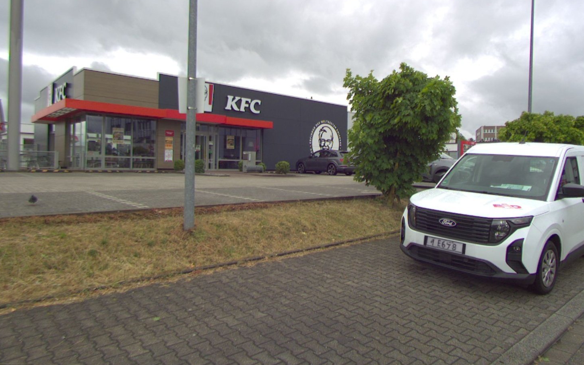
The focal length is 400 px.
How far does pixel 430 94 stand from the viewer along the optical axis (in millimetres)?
7689

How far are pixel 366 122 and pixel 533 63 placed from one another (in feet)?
32.8

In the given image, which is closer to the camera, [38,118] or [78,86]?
[78,86]

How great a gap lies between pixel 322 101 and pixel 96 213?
28633 mm

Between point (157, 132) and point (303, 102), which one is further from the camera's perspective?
point (303, 102)

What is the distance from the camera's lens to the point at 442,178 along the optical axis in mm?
5875

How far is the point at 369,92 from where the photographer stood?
9.18 metres

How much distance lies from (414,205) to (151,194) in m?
6.13

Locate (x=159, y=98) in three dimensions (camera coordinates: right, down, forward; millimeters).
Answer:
(-7826, -4817, 23556)

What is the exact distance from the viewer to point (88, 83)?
21.0 meters

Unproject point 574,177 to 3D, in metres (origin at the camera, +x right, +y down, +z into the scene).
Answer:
(4.00, -0.07, 5.63)

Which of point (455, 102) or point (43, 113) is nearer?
point (455, 102)

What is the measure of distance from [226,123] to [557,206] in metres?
23.6

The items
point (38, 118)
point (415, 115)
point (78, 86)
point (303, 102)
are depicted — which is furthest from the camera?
point (303, 102)

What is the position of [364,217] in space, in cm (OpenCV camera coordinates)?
(148, 68, 810)

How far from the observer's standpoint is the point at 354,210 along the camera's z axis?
8310mm

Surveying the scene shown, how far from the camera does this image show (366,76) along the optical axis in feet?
30.8

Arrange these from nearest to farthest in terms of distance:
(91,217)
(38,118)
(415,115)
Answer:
1. (91,217)
2. (415,115)
3. (38,118)

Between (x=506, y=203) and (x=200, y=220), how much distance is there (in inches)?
164

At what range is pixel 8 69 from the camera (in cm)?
1812

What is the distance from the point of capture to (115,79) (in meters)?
21.9

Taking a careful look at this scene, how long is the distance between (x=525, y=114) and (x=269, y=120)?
18.5m

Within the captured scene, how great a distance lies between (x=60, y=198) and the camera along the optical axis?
7735 mm
